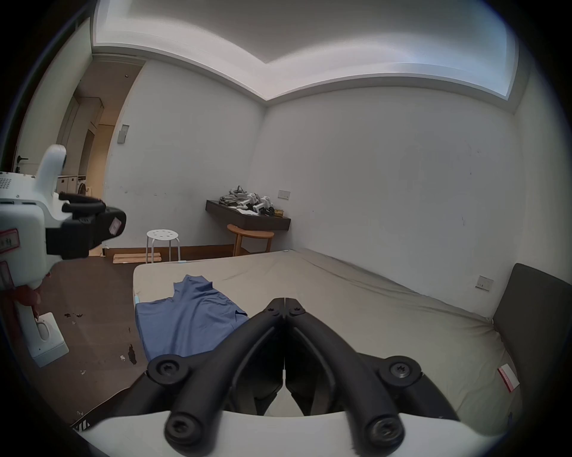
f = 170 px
**Say the depth of the point at <279, 118>. (in m) Use a full sentence.**
The camera's distance to the point at <279, 118> comes out to 2.03 m.

**What's the distance from my viewpoint to the point at <192, 204>, in m? Use a full sentence.**
The estimated depth of the point at <192, 204> from the camera is 1.90 m.

**The point at <279, 118> from the point at <372, 220>, distance, in m? Use a full sentence.**
Going straight from the point at <279, 118> to the point at <372, 220> covers 1.83 m.

